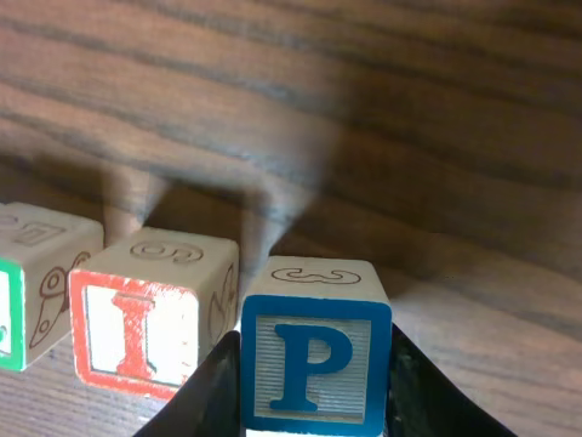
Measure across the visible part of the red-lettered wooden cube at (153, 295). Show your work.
Real size ~ 4.1 cm
Edge pixels: (143, 395), (160, 230)
Size in pixels = sqrt((160 - 143)**2 + (395 - 230)**2) = 166 px
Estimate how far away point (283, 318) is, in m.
0.079
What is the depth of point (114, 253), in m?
0.094
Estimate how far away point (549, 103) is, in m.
0.089
